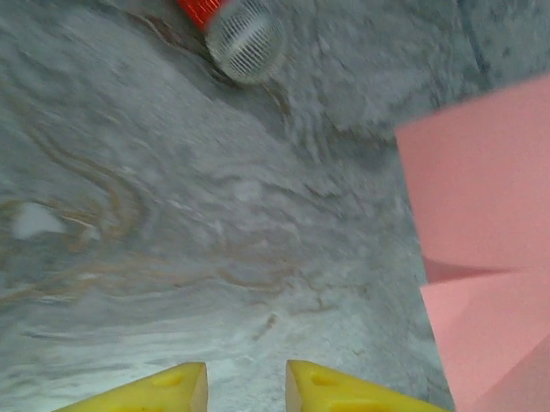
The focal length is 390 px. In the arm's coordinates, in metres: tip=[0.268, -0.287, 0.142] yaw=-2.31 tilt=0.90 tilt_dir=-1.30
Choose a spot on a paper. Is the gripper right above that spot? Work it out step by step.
Paper: pixel (474, 158)
Going straight down, the gripper lands at: (105, 364)
Offset right in the image ≈ 0.169 m
Offset up in the image ≈ 0.114 m
Image right, in the arm's axes = (cos(yaw), sin(yaw)) = (cos(-2.31), sin(-2.31)) = (-0.674, -0.739)
Image up, in the arm's axes = (-sin(yaw), cos(yaw)) = (0.739, -0.674)
Move = offset right × image right + offset up × image up = 0.169 × (-0.674, -0.739) + 0.114 × (0.739, -0.674) = (-0.030, -0.202) m
New position = tip + move = (0.268, -0.287) + (-0.030, -0.202) = (0.238, -0.489) m
Length of the move = √((-0.030)² + (-0.202)²) = 0.204 m
Lined up (within 0.02 m)? 0.204 ≥ 0.02, so no
